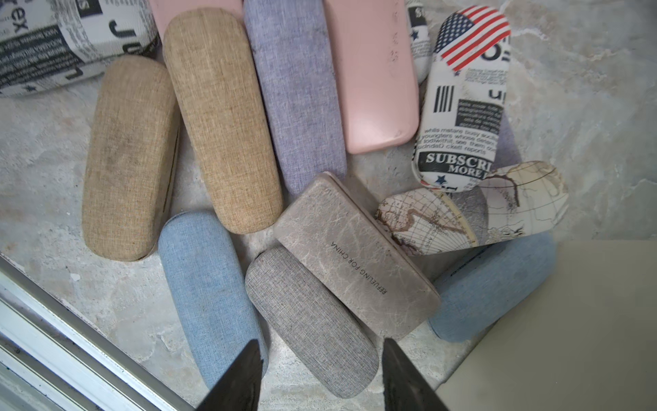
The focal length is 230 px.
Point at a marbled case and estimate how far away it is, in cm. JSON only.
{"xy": [355, 256], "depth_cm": 19.9}
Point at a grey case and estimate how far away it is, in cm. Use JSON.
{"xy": [308, 321], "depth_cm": 20.9}
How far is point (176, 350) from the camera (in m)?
0.227
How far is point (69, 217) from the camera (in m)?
0.215
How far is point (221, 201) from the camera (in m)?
0.199
